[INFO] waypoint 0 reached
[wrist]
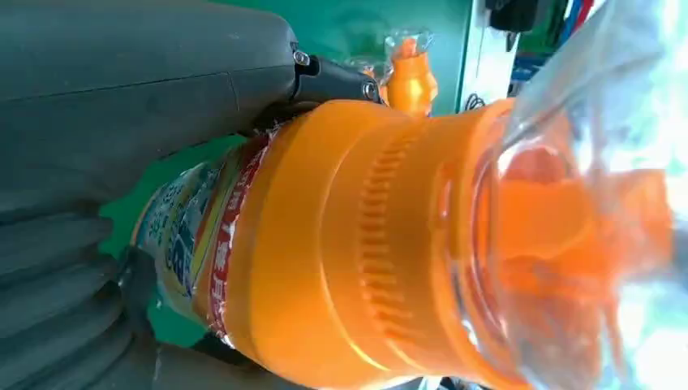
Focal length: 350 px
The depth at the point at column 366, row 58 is 42.0 centimetres.
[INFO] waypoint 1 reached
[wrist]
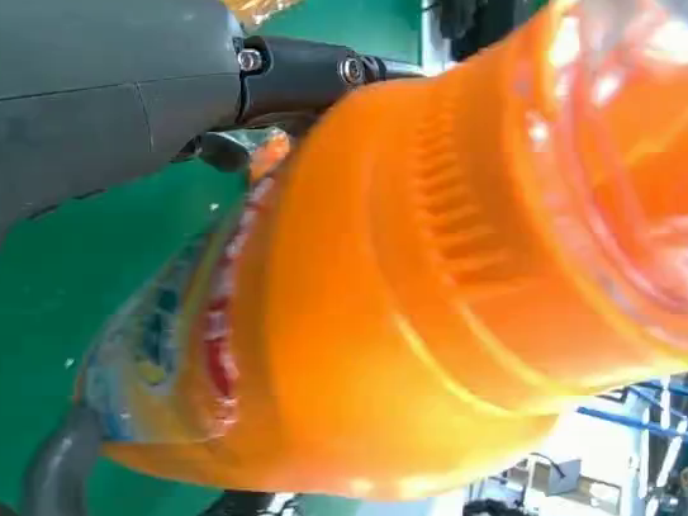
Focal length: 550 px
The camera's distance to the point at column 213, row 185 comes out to 40.3 centimetres.
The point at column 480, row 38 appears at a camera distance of 80.4 centimetres.
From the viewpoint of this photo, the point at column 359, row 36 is 59.6 centimetres away.
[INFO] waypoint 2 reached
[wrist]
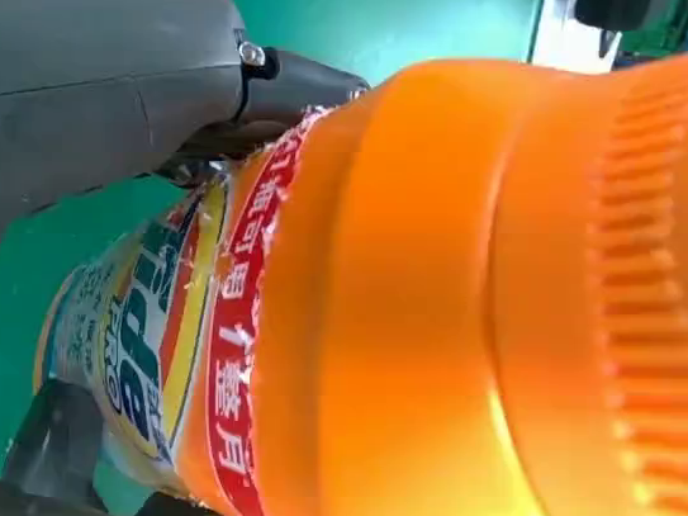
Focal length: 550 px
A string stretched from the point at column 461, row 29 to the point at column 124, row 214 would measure 40.4 centimetres.
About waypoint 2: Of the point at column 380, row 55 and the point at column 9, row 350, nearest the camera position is the point at column 9, row 350.
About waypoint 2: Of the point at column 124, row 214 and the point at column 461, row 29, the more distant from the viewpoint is the point at column 461, row 29.
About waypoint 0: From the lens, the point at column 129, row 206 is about 22.6 centimetres away.
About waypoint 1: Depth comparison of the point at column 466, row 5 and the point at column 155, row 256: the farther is the point at column 466, row 5.
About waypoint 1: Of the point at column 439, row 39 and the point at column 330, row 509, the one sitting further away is the point at column 439, row 39.
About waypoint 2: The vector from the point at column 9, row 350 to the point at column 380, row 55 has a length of 33.7 centimetres.
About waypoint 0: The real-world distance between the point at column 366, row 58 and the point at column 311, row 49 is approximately 10.0 centimetres.
